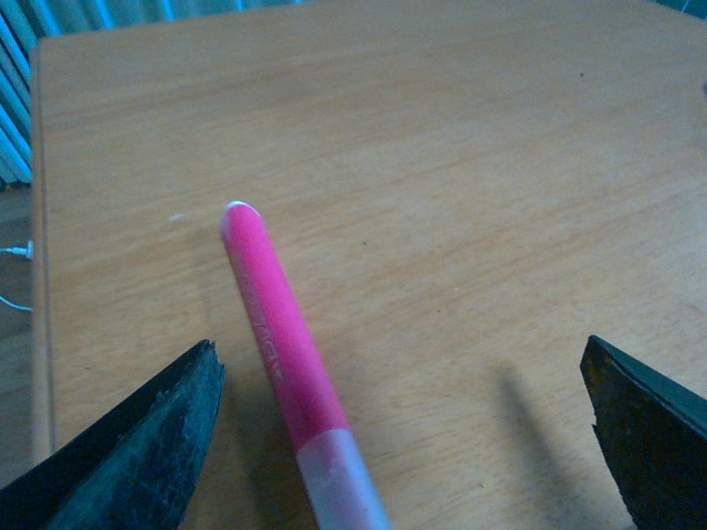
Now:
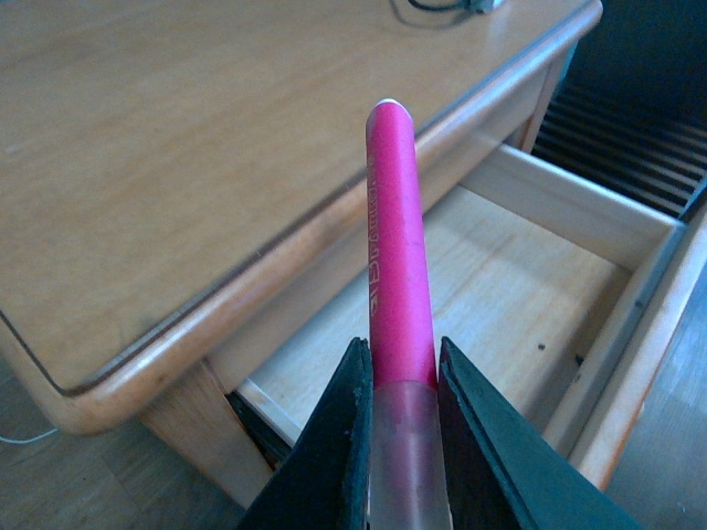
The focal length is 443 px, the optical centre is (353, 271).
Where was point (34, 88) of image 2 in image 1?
[228, 130]
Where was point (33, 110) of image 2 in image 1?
[218, 162]
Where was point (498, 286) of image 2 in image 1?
out of view
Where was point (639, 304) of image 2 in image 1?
out of view
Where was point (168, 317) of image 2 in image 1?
out of view
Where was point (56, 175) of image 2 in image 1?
[217, 280]
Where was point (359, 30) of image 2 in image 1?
[668, 144]
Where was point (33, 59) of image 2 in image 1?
[238, 88]
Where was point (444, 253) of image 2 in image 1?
hidden
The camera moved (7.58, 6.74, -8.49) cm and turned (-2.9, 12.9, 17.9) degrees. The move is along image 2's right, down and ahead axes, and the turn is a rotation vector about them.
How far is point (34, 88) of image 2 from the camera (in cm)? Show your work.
Same point in image 1: (228, 130)
Lens distortion: small
Corrected for the turn = (228, 130) rotated by (2.9, -12.9, -17.9) degrees = (61, 156)
Disparity in y = 156 − 88 = 68 px
Pixels from centre = 156 − 271 = -115 px
Depth = (focal length × move down − pixels from centre × move ahead) / disparity = (443 × 6.74 − (-115) × (-8.49)) / 68 = (2985.82 − 976.35) / 68 = 2009.47 / 68 = 29.6 cm
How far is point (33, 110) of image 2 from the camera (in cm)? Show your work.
Same point in image 1: (218, 162)
Lens distortion: small
Corrected for the turn = (218, 162) rotated by (2.9, -12.9, -17.9) degrees = (62, 194)
Disparity in y = 194 − 110 = 84 px
Pixels from centre = 194 − 271 = -77 px
Depth = (focal length × move down − pixels from centre × move ahead) / disparity = (443 × 6.74 − (-77) × (-8.49)) / 84 = (2985.82 − 653.73) / 84 = 2332.09 / 84 = 27.8 cm
